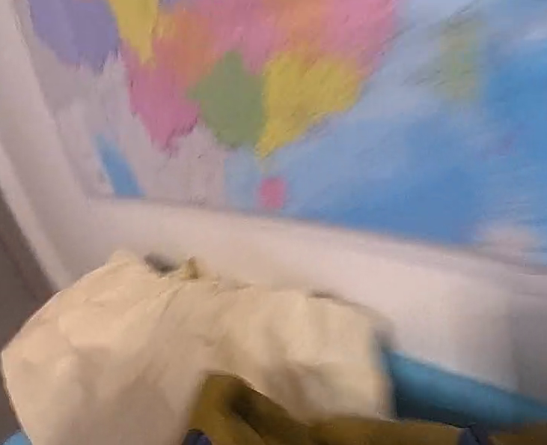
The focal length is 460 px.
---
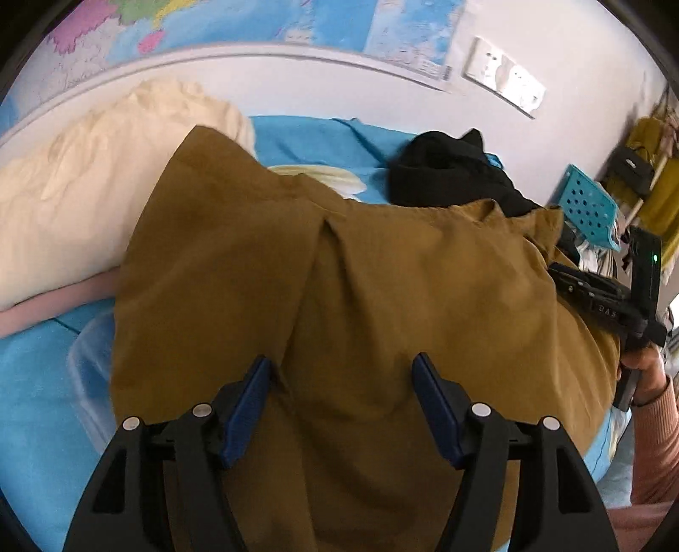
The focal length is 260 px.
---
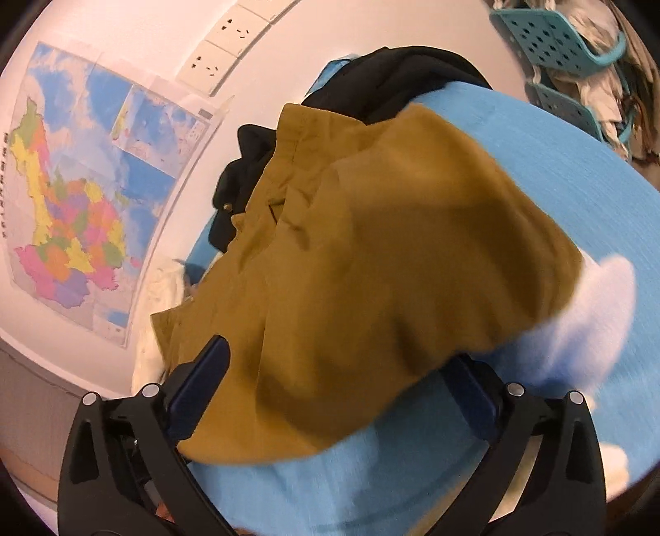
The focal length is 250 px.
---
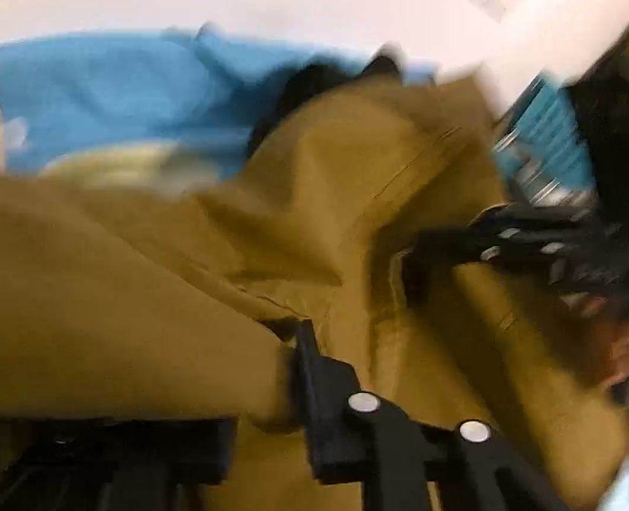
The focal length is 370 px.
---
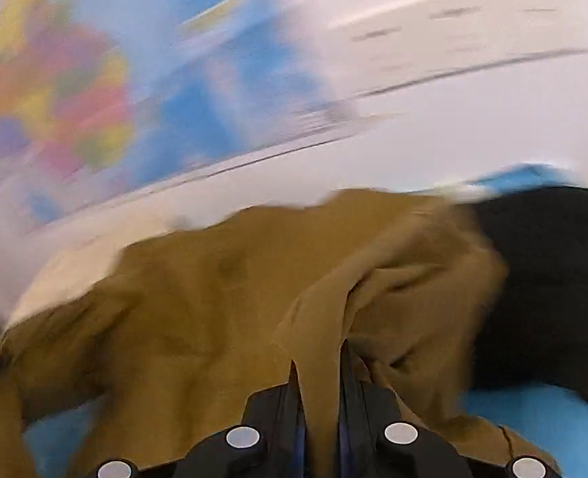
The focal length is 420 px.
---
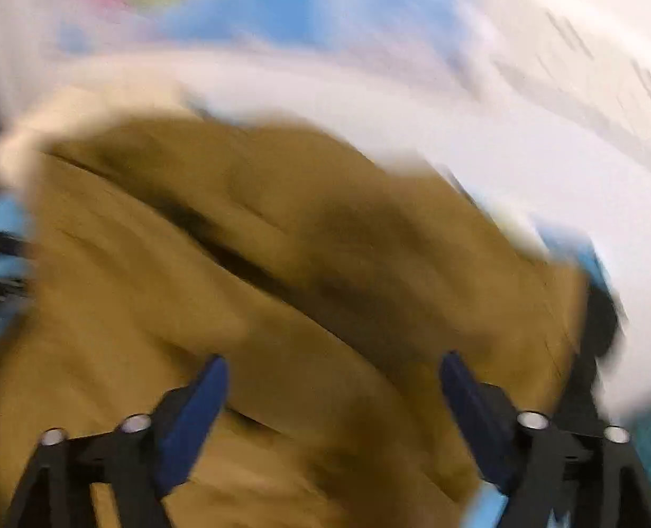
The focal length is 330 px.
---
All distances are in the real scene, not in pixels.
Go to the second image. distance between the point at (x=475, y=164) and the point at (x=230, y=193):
0.263m
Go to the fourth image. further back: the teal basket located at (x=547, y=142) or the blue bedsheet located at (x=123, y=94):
the teal basket
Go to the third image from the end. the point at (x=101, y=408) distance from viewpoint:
0.058m
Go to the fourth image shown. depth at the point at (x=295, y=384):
0.091m
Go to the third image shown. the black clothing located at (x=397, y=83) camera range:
0.174m
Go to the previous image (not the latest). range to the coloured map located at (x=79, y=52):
0.514m
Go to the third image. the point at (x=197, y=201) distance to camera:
0.468m
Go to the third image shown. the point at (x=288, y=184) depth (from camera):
0.227m
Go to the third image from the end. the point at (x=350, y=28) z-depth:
0.338m
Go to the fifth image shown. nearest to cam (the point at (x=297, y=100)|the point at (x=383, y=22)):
the point at (x=383, y=22)
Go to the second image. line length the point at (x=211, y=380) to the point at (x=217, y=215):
0.088m
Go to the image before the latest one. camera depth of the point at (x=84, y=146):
0.632m
